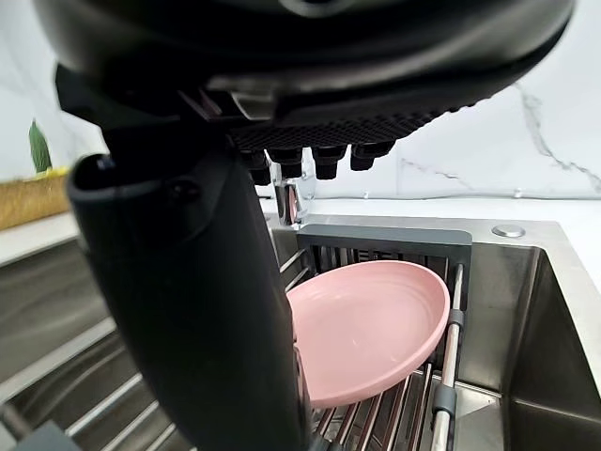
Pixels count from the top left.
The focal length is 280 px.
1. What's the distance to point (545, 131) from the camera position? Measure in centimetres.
I'd estimate 35.4 centimetres.
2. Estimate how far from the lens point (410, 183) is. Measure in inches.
About 18.1 inches.
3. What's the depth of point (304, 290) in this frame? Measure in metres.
Roughly 0.364 metres from the viewpoint.
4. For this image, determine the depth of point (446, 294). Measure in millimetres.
About 246 millimetres.
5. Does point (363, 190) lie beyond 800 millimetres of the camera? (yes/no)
no
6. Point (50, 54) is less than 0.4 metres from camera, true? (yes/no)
no
